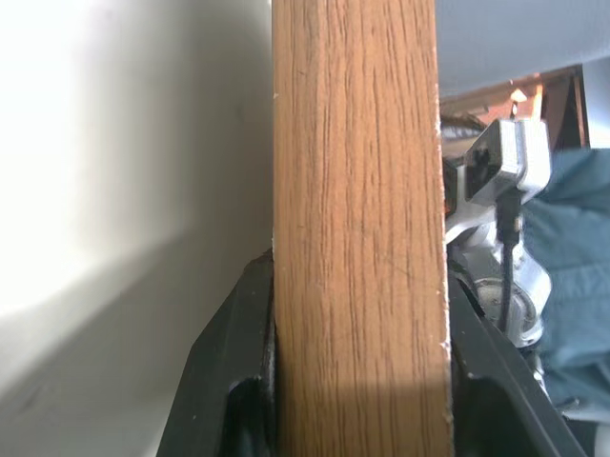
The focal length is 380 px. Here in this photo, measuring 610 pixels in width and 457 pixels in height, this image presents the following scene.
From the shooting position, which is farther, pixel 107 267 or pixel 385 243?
pixel 107 267

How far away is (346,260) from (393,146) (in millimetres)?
20

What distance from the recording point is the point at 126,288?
89 mm

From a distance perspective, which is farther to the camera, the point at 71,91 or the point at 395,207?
the point at 71,91

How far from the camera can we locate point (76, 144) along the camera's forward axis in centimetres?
8.5

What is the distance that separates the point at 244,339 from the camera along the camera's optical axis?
0.208ft

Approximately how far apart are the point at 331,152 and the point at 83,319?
0.06 metres

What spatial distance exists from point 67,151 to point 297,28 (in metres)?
0.06

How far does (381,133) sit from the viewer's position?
6.1 cm

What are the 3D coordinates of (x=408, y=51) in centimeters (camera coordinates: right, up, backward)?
(1.7, 3.0, -6.3)

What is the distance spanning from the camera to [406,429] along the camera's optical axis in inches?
2.24

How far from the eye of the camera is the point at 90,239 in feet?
0.28

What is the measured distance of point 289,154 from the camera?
0.06 meters

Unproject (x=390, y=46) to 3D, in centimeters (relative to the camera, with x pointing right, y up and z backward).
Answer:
(1.4, 3.1, -6.3)

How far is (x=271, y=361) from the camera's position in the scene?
0.203ft

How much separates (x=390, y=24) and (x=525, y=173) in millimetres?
163

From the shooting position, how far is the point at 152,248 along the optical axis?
3.79 inches

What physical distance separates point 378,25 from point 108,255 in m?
0.07

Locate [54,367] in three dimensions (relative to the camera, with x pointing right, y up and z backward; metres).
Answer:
(-0.050, -0.028, -0.075)
